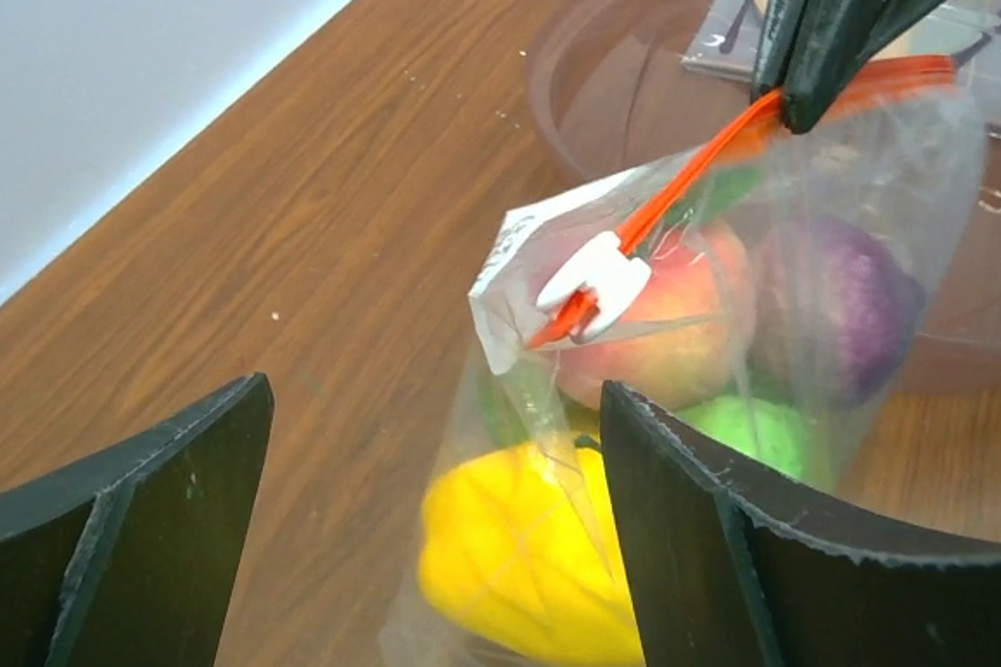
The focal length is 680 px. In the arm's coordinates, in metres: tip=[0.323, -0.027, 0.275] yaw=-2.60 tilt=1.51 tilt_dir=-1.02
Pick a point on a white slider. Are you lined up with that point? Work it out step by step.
White slider: at (595, 270)
Spot straight below the gripper: (513, 639)
Gap right in the image ≈ 0.038 m
Gap up in the image ≈ 0.024 m
Image right, in the arm's axes = (cos(yaw), sin(yaw)) = (cos(-2.60), sin(-2.60)) = (-0.857, -0.516)
Image up, in the arm's axes = (-sin(yaw), cos(yaw)) = (0.516, -0.857)
Move = gap right · image right + gap up · image up = 0.038 · (-0.857, -0.516) + 0.024 · (0.516, -0.857) = (-0.020, -0.040) m
New position = tip + move = (0.323, -0.027) + (-0.020, -0.040) = (0.303, -0.067) m
Distance to move = √((-0.020)² + (-0.040)²) = 0.045 m
Lined up (within 0.02 m)? 0.045 ≥ 0.02, so no
